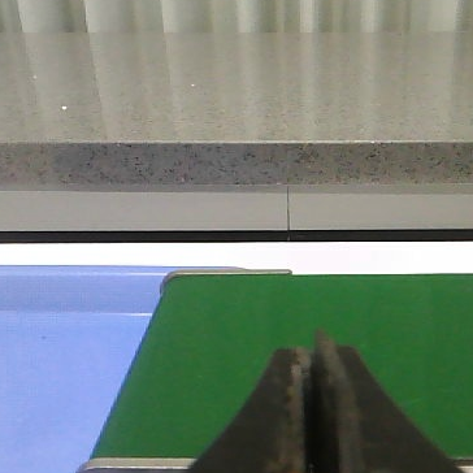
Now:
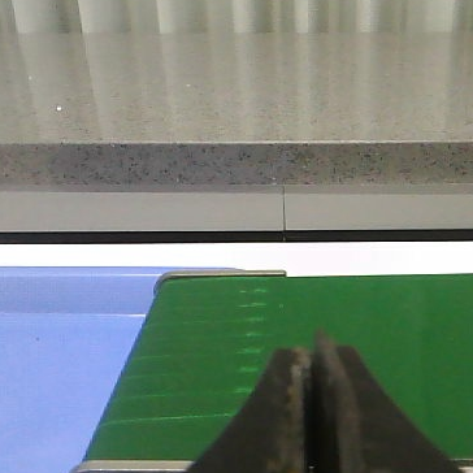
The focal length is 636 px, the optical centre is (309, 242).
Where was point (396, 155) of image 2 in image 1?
[401, 155]
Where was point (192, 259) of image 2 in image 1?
[197, 258]
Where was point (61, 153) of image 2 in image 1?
[67, 153]
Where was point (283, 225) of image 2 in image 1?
[288, 225]
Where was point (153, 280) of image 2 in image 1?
[159, 279]
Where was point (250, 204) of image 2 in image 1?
[254, 204]
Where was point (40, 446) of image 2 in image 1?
[47, 444]
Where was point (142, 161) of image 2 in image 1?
[147, 161]
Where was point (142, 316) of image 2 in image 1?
[148, 315]
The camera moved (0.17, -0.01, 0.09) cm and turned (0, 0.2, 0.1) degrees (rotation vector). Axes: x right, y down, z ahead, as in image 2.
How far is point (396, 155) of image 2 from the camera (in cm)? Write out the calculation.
Match in image 1: (401, 155)
Lens distortion: small
Without the rotation = (401, 155) rotated by (0, -0.2, -0.1) degrees = (399, 155)
Parallax in x = 399 - 396 = 3 px, too small to triangulate
Estimated depth ≈ 53.7 cm
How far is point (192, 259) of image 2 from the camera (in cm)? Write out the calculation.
Match in image 1: (197, 258)
Lens distortion: small
Without the rotation = (197, 258) rotated by (0, -0.2, -0.1) degrees = (195, 258)
Parallax in x = 195 - 192 = 3 px, too small to triangulate
Estimated depth ≈ 54.9 cm
